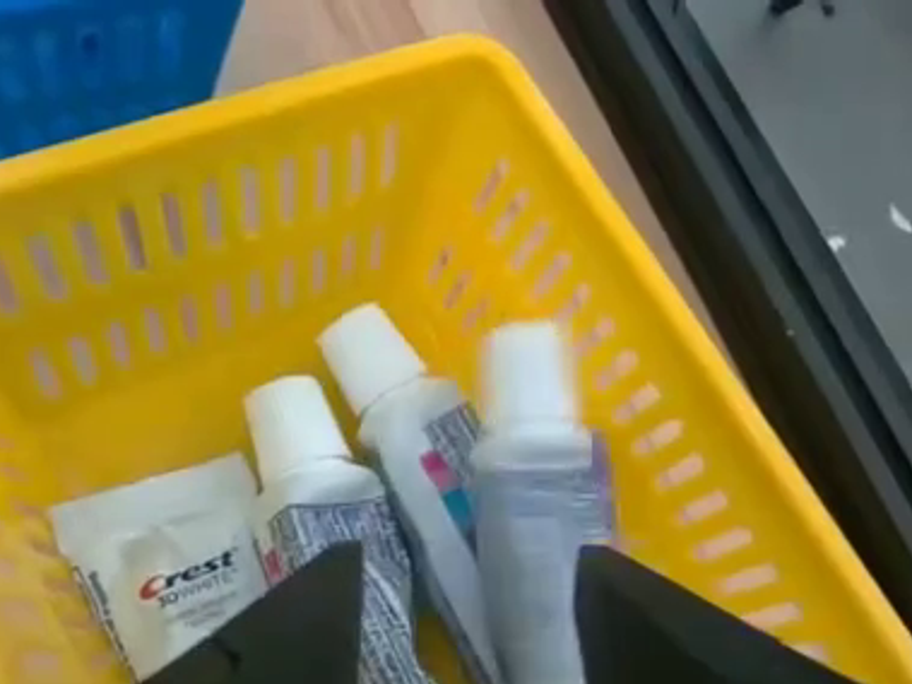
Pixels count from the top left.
Suppose the frame gets spun around a half turn. Would the small white toothpaste tube at <155, 538> then be to the left or right of the white cap at <374, 360>?
=> right
If someone said the small white toothpaste tube at <155, 538> is to the right of the white cap at <374, 360> in this photo, would they be right?
=> no
Does a band rising from the image's bottom edge touch the small white toothpaste tube at <155, 538> before it touches the white cap at <374, 360>?
=> yes
Scanning the photo bottom row first and moving up, which gets encountered later, the white cap at <374, 360> or the small white toothpaste tube at <155, 538>?
=> the white cap
